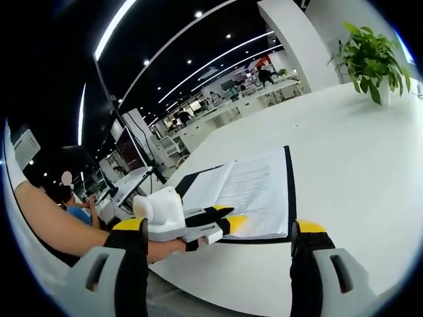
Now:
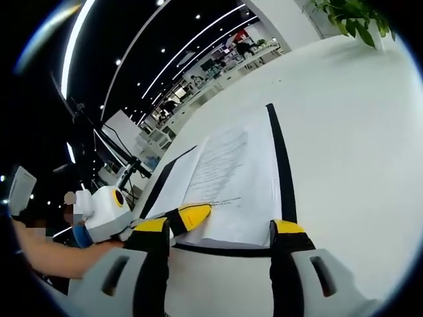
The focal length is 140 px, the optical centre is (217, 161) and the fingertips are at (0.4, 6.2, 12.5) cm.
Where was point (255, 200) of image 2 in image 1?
[274, 211]
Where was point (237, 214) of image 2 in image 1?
[262, 218]
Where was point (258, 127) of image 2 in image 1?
[278, 163]
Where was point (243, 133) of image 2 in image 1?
[266, 166]
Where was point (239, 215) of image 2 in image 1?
[263, 219]
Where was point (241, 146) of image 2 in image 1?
[265, 175]
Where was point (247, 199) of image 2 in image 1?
[269, 209]
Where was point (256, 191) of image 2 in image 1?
[275, 206]
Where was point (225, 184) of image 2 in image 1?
[252, 200]
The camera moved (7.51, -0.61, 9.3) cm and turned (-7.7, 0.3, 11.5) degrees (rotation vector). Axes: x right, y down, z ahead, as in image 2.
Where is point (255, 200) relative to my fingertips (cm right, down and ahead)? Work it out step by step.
Match in image 1: (274, 211)
Lens distortion: too large to triangulate
Depth by eye ≈ 14.9 cm
Right of the camera ≈ 4.3 cm
Down from the camera ≈ 4.4 cm
Offset = (right, down, depth) - fingertips = (4.3, 4.4, 14.9) - (0.4, 6.2, 12.5) = (3.9, -1.8, 2.4) cm
Between the fingers? no
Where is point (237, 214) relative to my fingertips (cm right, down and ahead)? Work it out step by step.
Match in image 1: (262, 218)
Lens distortion: too large to triangulate
Depth by eye ≈ 15.2 cm
Right of the camera ≈ 2.3 cm
Down from the camera ≈ 6.2 cm
Offset = (right, down, depth) - fingertips = (2.3, 6.2, 15.2) - (0.4, 6.2, 12.5) = (1.9, 0.0, 2.7) cm
Between the fingers? no
